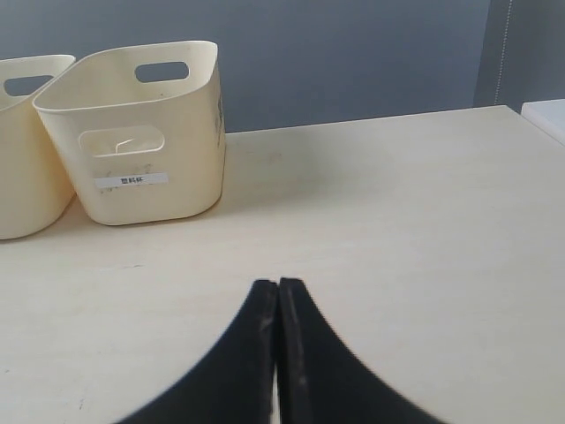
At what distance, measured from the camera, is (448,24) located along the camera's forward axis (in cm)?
88.9

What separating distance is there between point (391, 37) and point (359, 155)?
16.95 inches

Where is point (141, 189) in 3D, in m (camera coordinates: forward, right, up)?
(0.457, -0.146, 0.004)

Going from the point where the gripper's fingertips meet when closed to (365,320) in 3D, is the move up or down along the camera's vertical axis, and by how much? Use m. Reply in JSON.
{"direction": "down", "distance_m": 0.069}

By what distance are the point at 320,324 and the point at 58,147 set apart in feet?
1.360

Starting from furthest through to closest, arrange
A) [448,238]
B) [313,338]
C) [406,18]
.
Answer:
[406,18], [448,238], [313,338]

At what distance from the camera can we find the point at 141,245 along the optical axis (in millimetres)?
458

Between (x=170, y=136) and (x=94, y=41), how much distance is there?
572 mm

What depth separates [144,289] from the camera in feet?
1.315

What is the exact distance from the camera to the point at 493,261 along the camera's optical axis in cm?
39.5

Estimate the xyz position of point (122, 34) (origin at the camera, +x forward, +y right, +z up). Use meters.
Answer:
(0.869, -0.315, 0.315)

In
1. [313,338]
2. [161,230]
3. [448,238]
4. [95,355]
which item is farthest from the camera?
[161,230]

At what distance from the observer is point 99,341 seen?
35.4 cm

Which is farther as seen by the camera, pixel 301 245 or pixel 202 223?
pixel 202 223

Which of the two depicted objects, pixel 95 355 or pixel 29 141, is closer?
pixel 95 355

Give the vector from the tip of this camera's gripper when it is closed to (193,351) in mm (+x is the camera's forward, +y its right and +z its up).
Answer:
(218, -67, -90)

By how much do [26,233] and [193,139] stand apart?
0.217m

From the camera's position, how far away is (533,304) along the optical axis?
0.349 metres

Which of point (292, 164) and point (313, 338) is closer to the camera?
point (313, 338)

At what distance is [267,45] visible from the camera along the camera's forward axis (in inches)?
35.29

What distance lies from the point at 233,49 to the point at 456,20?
45.5 centimetres

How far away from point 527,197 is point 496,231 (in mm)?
78

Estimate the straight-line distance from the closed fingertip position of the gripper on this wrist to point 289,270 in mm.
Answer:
288

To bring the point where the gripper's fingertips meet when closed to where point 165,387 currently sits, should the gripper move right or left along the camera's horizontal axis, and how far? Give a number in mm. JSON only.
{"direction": "left", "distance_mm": 82}

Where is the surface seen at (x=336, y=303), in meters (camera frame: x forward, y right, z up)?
(0.367, 0.047, -0.092)

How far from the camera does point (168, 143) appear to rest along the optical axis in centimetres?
43.0

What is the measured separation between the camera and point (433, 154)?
57.2cm
